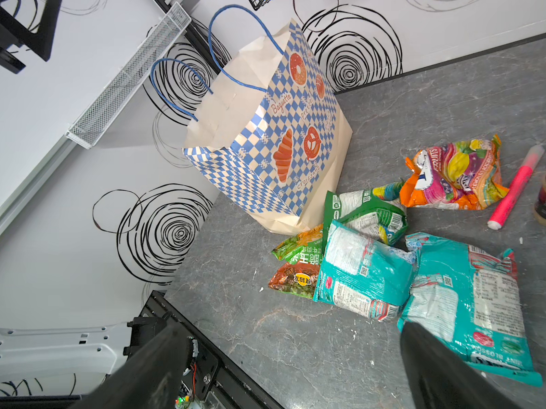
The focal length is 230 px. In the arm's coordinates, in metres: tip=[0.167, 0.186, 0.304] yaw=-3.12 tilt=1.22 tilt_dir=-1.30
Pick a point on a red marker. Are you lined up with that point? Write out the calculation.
Red marker: at (497, 221)
Where the gripper would land if lowered straight down: (421, 376)
Gap right in the image ≈ 0.150 m
Gap up in the image ≈ 0.157 m
Image right, in the arm's axes = (cos(yaw), sin(yaw)) = (cos(-3.12), sin(-3.12)) = (-1.000, -0.022)
Image up, in the arm's axes = (-sin(yaw), cos(yaw)) = (0.022, -1.000)
Move = gap right · image right + gap up · image up = 0.150 · (-1.000, -0.022) + 0.157 · (0.022, -1.000) = (-0.147, -0.160) m
Goal = tip + move = (0.167, 0.186) + (-0.147, -0.160) = (0.020, 0.026) m
Distance to move = √((-0.147)² + (-0.160)²) = 0.217 m
Lined up (within 0.02 m)? 0.217 ≥ 0.02, so no
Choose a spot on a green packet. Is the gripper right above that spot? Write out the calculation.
Green packet: at (369, 211)
Where the gripper would land if lowered straight down: (421, 376)
Gap right in the image ≈ -0.002 m
Gap up in the image ≈ 0.206 m
Image right, in the arm's axes = (cos(yaw), sin(yaw)) = (cos(-3.12), sin(-3.12)) = (-1.000, -0.022)
Image up, in the arm's axes = (-sin(yaw), cos(yaw)) = (0.022, -1.000)
Move = gap right · image right + gap up · image up = -0.002 · (-1.000, -0.022) + 0.206 · (0.022, -1.000) = (0.007, -0.206) m
Goal = tip + move = (0.167, 0.186) + (0.007, -0.206) = (0.174, -0.020) m
Distance to move = √(0.007² + (-0.206)²) = 0.206 m
Lined up (within 0.02 m)? 0.206 ≥ 0.02, so no
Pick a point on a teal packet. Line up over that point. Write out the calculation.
Teal packet: at (367, 274)
Where the gripper would land if lowered straight down: (421, 376)
Gap right in the image ≈ -0.025 m
Gap up in the image ≈ 0.109 m
Image right, in the arm's axes = (cos(yaw), sin(yaw)) = (cos(-3.12), sin(-3.12)) = (-1.000, -0.022)
Image up, in the arm's axes = (-sin(yaw), cos(yaw)) = (0.022, -1.000)
Move = gap right · image right + gap up · image up = -0.025 · (-1.000, -0.022) + 0.109 · (0.022, -1.000) = (0.027, -0.108) m
Goal = tip + move = (0.167, 0.186) + (0.027, -0.108) = (0.194, 0.078) m
Distance to move = √(0.027² + (-0.108)²) = 0.111 m
Already lined up (within 0.02 m)? 0.111 ≥ 0.02, so no
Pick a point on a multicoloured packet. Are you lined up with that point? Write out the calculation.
Multicoloured packet: at (456, 178)
Where the gripper would land if lowered straight down: (421, 376)
Gap right in the image ≈ 0.130 m
Gap up in the image ≈ 0.225 m
Image right, in the arm's axes = (cos(yaw), sin(yaw)) = (cos(-3.12), sin(-3.12)) = (-1.000, -0.022)
Image up, in the arm's axes = (-sin(yaw), cos(yaw)) = (0.022, -1.000)
Move = gap right · image right + gap up · image up = 0.130 · (-1.000, -0.022) + 0.225 · (0.022, -1.000) = (-0.125, -0.228) m
Goal = tip + move = (0.167, 0.186) + (-0.125, -0.228) = (0.042, -0.042) m
Distance to move = √((-0.125)² + (-0.228)²) = 0.260 m
Lined up (within 0.02 m)? 0.260 ≥ 0.02, so no
